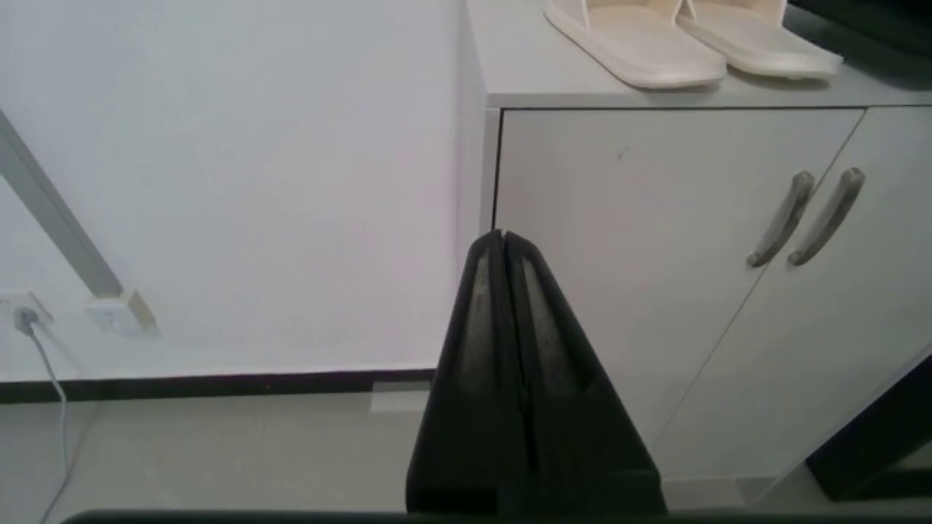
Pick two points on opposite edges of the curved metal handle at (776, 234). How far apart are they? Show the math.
Physical size ≈ 9.6 cm
Edge pixels: (758, 267), (810, 175)
Apparent size = √((810 - 758)² + (267 - 175)²) = 106 px
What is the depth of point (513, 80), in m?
0.328
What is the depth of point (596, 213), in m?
0.392
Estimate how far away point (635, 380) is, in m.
0.578
